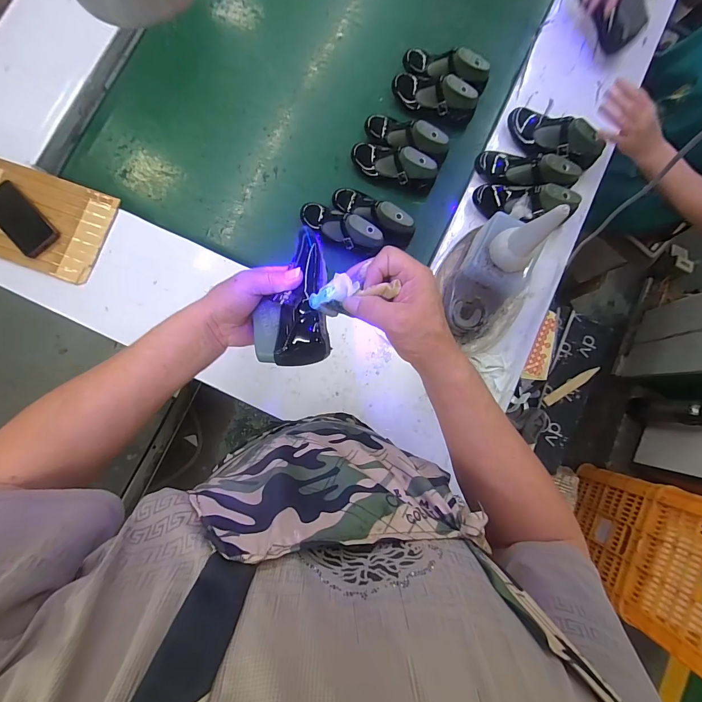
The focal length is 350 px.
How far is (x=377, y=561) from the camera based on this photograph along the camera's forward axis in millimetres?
227

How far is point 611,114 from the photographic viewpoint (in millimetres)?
637

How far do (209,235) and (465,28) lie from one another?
0.835 metres

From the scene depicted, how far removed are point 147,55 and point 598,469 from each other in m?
1.958

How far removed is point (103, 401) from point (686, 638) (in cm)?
138.1

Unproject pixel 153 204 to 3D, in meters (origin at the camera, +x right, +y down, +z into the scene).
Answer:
(-0.453, -0.335, 0.798)

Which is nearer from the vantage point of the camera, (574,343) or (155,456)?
(574,343)

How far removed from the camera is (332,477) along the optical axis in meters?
0.295

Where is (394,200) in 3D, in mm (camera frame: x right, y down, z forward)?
(101, -351, 820)

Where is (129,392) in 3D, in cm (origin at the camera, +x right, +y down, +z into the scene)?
(-21.0, 3.9, 32.9)

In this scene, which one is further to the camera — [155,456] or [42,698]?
[155,456]

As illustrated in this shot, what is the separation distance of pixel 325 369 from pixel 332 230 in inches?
11.55

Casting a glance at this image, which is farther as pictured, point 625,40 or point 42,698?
point 625,40

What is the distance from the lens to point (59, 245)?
71.7cm

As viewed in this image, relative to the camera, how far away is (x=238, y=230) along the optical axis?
0.787m

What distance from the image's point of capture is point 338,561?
0.227 m

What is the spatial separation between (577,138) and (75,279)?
3.433 ft

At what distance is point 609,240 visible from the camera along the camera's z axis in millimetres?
1065

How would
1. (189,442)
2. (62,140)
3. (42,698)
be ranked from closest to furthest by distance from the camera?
(42,698)
(62,140)
(189,442)

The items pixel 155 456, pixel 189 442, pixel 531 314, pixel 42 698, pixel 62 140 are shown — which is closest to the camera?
pixel 42 698

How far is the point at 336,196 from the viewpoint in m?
0.770

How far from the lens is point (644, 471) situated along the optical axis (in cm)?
141.5

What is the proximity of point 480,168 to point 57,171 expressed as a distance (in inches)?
36.96
